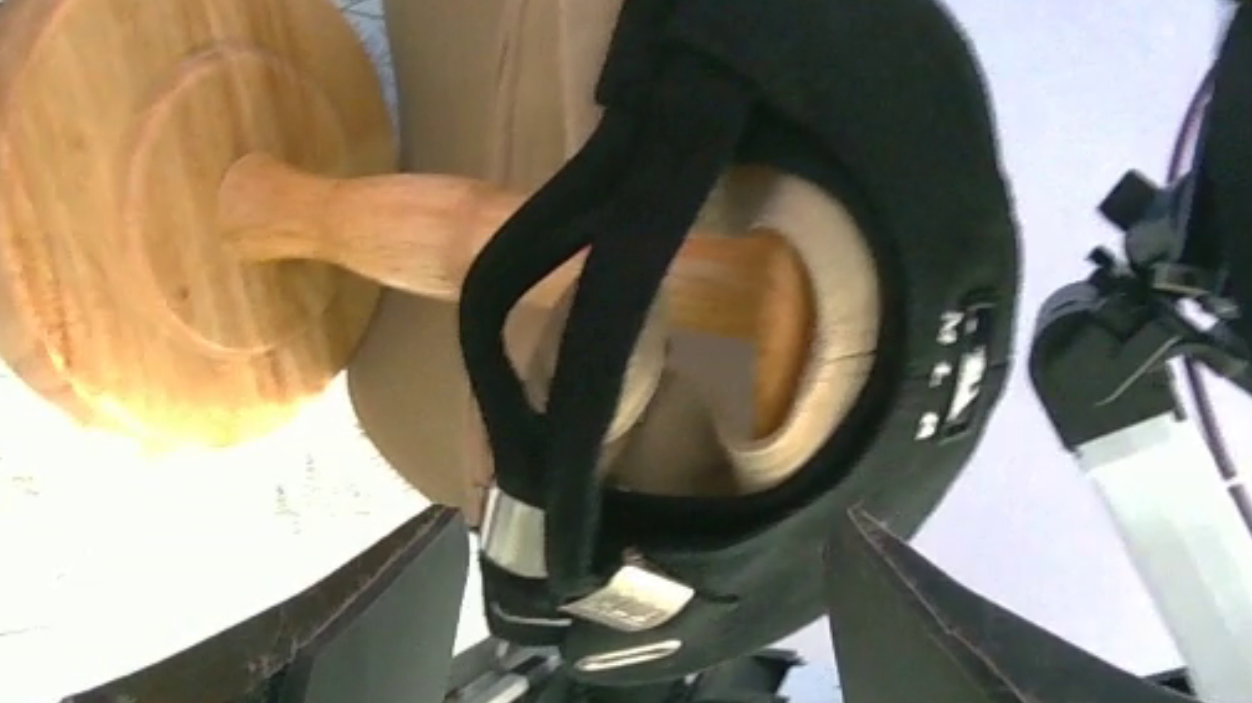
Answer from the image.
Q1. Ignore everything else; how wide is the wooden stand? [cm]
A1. about 15.0 centimetres

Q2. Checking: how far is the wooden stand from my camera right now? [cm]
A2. about 27.1 centimetres

